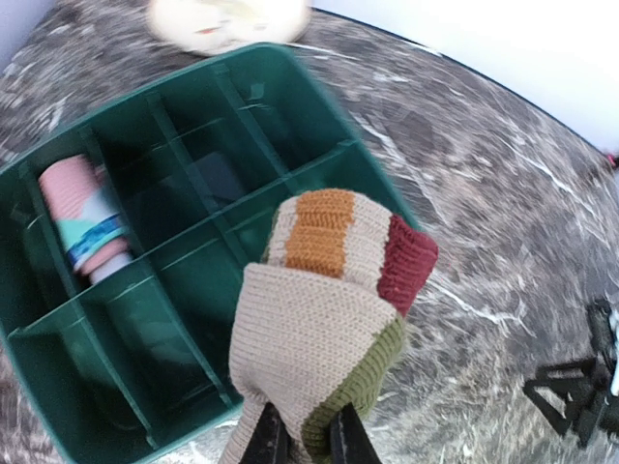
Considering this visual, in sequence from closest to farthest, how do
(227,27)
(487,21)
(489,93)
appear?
(227,27) < (487,21) < (489,93)

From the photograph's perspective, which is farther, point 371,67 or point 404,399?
point 371,67

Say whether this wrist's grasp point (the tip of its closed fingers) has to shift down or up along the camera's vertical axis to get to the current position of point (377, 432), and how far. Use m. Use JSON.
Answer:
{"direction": "down", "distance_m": 0.137}

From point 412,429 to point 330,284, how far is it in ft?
0.968

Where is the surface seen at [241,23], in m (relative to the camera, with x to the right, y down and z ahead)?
(-0.074, -0.258, 0.348)

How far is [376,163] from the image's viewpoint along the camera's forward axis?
246 millimetres

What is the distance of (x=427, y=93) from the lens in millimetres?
398

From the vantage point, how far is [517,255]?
1.196 feet

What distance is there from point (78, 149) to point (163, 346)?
177 mm

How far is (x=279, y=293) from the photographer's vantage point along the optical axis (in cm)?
8.2

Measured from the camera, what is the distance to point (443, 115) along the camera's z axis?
0.394 metres

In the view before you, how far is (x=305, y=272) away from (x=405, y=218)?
0.180 m

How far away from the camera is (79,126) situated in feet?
0.664

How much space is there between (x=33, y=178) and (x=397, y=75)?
0.422m

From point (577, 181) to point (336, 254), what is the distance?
2.030 ft

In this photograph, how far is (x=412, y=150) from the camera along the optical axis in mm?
364

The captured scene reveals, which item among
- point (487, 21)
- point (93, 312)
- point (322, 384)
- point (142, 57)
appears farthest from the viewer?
point (487, 21)

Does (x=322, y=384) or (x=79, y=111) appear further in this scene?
(x=79, y=111)

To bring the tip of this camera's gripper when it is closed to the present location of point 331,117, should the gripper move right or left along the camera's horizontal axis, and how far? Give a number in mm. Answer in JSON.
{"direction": "right", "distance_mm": 22}

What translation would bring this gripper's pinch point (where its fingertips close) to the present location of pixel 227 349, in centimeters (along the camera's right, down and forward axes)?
(-6.5, 4.4, 17.2)

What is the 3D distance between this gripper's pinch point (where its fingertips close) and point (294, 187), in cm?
19.0

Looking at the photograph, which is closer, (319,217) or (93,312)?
(319,217)

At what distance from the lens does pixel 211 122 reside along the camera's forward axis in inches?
12.21

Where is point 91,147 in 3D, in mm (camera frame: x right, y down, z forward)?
(-171, -70, 227)

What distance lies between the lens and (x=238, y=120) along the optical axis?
0.847ft

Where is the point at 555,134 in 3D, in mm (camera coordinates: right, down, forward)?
(462, -179, 462)

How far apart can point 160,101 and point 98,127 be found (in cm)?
5.5
